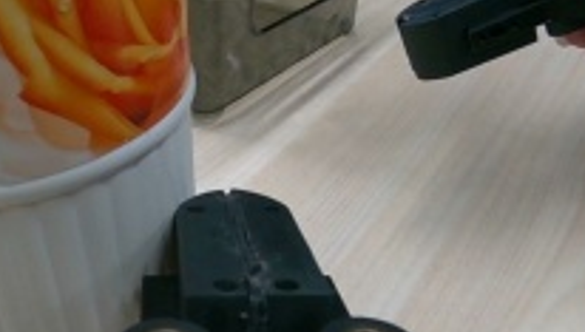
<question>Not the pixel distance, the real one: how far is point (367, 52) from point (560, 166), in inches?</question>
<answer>approx. 5.6 inches</answer>
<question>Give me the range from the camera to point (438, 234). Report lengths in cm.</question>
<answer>approx. 25.6 centimetres</answer>
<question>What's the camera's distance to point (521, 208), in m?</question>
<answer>approx. 0.274 metres</answer>
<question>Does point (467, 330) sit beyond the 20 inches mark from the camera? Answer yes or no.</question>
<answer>no</answer>
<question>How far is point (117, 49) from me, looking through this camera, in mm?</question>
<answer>approx. 88 millimetres</answer>
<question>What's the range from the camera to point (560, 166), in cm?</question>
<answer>approx. 30.3 centimetres</answer>
